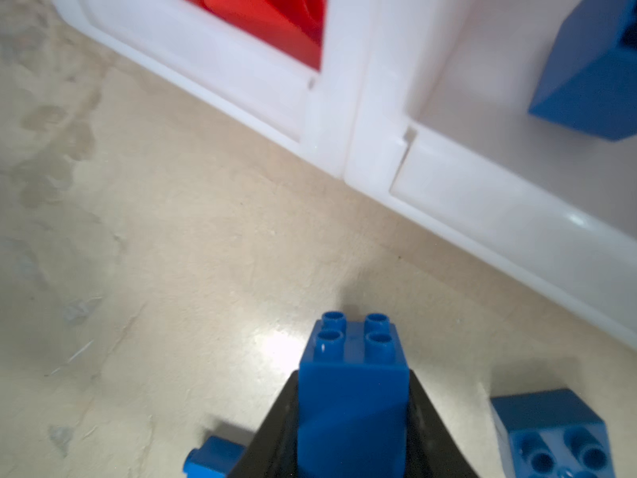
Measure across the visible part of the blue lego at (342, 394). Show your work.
Actual span ≈ 3.3 cm
Endpoints: (297, 394), (408, 396)
Span in pixels = sqrt((408 - 297)^2 + (396 - 394)^2) = 111 px
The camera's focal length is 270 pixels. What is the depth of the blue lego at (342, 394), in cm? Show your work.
Distance = focal length * actual span / span in pixels = 270 * 3.3 / 111 = 8.0 cm
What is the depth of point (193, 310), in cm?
13.8
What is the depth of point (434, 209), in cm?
8.1
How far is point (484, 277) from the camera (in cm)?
11.6
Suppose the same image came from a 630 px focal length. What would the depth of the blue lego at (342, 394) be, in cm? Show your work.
Distance = focal length * actual span / span in pixels = 630 * 3.3 / 111 = 18.7 cm
